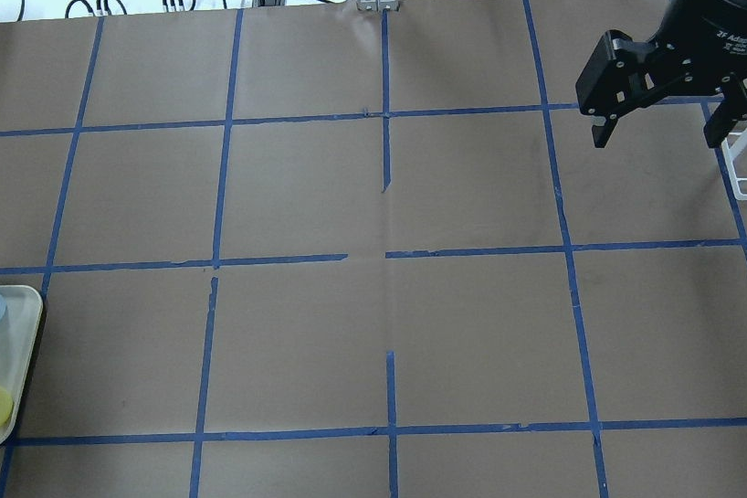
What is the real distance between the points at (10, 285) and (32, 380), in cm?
14.8
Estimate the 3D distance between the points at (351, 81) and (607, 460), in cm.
66.0
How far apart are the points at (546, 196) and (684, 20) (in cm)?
51.6
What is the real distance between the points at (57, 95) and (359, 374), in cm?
68.2
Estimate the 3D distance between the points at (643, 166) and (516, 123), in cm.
19.1
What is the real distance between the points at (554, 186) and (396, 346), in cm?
32.7
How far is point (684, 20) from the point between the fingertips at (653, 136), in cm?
14.1
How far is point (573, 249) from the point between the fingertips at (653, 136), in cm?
36.0
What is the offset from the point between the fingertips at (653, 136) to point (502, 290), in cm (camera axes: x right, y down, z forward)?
-5.7, 13.9, 33.2
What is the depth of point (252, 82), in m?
1.03
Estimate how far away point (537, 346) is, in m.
0.82
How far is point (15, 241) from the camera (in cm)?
92.7
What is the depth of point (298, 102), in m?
1.00
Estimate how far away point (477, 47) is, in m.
1.03
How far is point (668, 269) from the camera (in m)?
0.85
